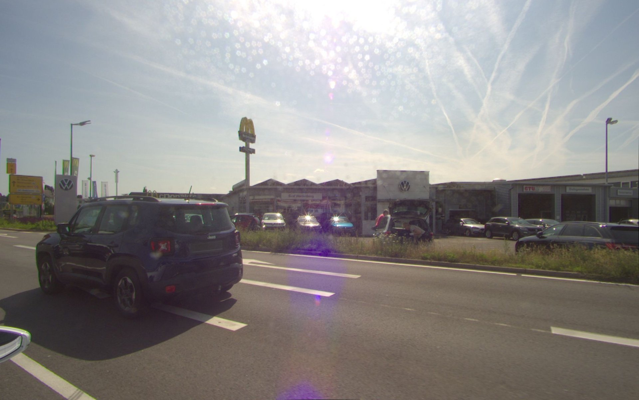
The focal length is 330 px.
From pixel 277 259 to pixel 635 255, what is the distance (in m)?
8.13

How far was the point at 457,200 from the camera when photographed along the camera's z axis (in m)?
31.1

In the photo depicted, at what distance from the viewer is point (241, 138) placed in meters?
43.2

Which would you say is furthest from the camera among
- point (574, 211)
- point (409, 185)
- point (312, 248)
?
point (574, 211)

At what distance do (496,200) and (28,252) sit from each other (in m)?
32.3

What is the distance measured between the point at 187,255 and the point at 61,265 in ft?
8.95

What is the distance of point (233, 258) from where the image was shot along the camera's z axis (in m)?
4.88

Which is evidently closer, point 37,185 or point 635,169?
point 37,185

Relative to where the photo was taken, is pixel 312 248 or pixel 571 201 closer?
pixel 312 248

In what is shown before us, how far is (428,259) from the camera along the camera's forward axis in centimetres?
836

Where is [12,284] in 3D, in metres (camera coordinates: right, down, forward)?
(-6.00, 1.47, 6.38)

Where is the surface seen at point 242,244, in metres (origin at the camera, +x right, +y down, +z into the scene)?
(-1.20, 0.58, 5.07)

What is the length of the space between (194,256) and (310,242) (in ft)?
21.0

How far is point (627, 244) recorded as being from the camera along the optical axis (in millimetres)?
6767

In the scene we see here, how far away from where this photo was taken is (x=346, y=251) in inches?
382

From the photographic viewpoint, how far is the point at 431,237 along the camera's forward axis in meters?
9.79

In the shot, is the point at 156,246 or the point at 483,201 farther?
the point at 483,201

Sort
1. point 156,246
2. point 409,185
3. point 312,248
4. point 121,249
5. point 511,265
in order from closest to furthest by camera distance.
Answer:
point 156,246 < point 121,249 < point 511,265 < point 312,248 < point 409,185

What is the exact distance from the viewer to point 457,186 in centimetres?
3249

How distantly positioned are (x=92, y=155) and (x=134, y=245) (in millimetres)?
41514

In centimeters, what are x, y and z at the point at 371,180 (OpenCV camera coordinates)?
(461, -222, 2932)

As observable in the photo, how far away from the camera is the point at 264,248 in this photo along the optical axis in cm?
1104

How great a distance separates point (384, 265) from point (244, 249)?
166 inches
